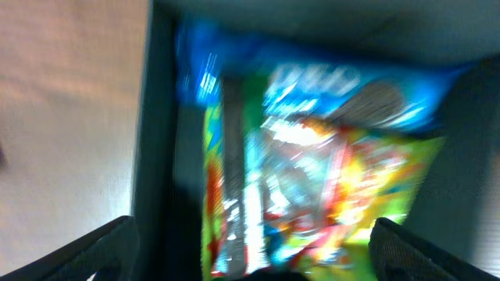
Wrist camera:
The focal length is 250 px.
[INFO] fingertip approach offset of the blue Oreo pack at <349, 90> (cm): 9.6
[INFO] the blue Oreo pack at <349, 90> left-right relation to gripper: right
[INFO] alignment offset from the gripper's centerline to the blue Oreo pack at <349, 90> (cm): right 6.6, then up 2.8
